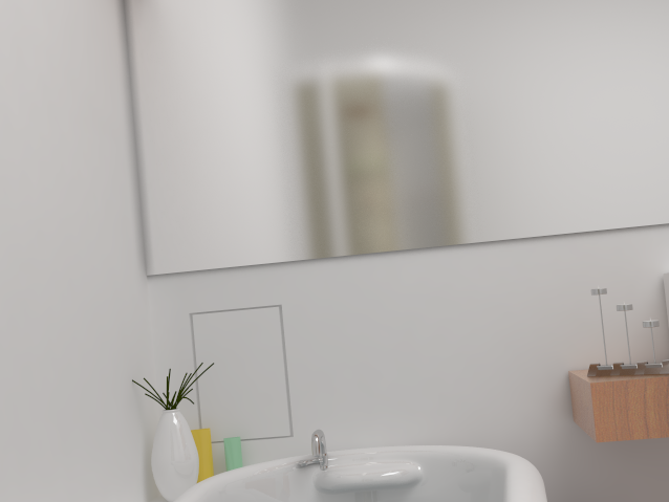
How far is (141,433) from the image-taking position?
7.32 ft

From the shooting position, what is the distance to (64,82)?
6.53ft

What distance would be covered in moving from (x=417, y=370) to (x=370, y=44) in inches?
32.6

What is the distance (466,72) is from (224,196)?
682 mm

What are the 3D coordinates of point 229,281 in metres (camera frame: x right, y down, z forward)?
(-0.27, 0.08, 2.38)

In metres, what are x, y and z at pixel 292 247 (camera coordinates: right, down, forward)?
(-0.11, -0.01, 2.35)

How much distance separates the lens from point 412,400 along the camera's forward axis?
230 cm

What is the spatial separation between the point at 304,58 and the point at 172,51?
0.35 meters

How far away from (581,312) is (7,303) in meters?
1.34

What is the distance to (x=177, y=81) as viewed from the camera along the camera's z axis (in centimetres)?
242

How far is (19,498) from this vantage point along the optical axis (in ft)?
5.22

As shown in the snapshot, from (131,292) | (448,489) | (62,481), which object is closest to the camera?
(62,481)

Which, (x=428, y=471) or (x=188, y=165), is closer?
(x=428, y=471)

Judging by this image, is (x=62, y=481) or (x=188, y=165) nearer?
(x=62, y=481)

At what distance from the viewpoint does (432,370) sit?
2.30 metres

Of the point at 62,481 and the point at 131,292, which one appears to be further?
the point at 131,292

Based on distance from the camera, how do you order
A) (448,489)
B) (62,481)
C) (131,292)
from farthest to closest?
(131,292) > (448,489) > (62,481)

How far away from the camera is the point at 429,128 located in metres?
2.33

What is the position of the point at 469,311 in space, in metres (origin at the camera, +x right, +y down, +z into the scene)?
(0.33, 0.15, 2.30)

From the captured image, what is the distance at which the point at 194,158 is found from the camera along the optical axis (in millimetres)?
2398

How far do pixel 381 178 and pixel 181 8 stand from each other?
0.68m

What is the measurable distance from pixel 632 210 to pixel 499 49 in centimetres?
51

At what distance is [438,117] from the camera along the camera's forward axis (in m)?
2.33
